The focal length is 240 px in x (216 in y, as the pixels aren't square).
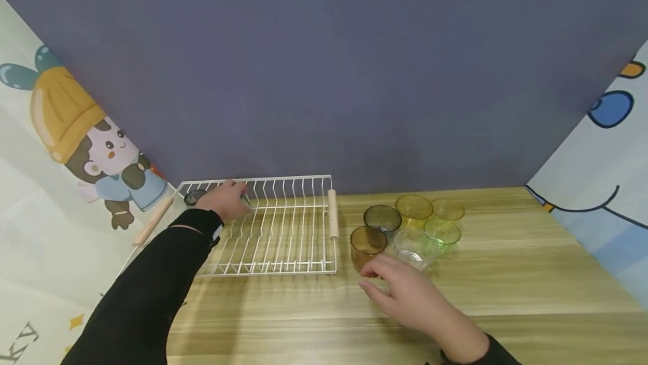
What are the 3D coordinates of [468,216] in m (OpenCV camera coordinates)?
(0.386, 0.102, 0.651)

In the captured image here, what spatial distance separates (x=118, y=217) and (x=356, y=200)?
1.845ft

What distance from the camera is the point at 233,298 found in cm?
50.8

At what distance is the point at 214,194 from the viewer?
20.36 inches

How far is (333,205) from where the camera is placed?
0.52 metres

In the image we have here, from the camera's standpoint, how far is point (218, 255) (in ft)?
1.90

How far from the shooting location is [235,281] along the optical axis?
53.8 cm

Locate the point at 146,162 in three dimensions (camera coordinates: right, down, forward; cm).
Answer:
(-43.1, -5.3, 58.5)

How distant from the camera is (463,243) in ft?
1.87

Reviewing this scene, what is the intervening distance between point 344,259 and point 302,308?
0.14m

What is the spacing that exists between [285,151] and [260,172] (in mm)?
93

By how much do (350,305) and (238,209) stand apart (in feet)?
1.02

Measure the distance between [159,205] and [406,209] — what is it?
2.003 ft

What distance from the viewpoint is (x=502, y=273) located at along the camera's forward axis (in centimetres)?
49.8

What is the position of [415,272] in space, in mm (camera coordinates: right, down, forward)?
(134, 146, 356)

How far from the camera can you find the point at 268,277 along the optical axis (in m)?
0.54

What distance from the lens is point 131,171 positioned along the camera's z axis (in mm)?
537

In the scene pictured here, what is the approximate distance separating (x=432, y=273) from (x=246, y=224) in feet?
1.47
